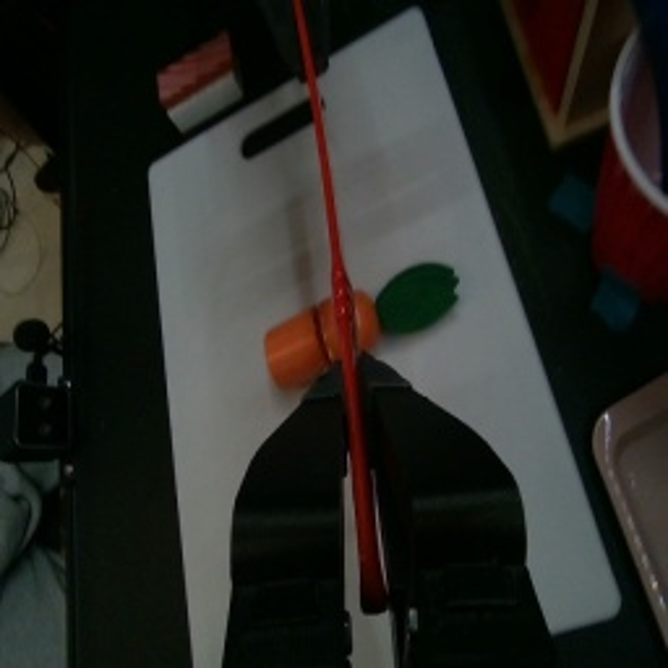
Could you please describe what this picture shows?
A black gripper holds a thin red tool over an orange toy carrot with a green top, which lies on a white board on a dark surface with a few other items around it.
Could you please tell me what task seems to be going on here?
The gripper seems to be using a red-edged tool, probably a toy knife, to cut a toy carrot on a white board.
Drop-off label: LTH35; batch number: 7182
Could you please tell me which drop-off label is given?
LTH35
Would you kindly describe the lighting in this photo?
The lighting is dim, leaving the photo dark overall and slightly soft in detail.
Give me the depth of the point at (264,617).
Roughly 2.7 inches from the viewpoint.
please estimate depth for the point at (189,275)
14.8 inches, roughly.
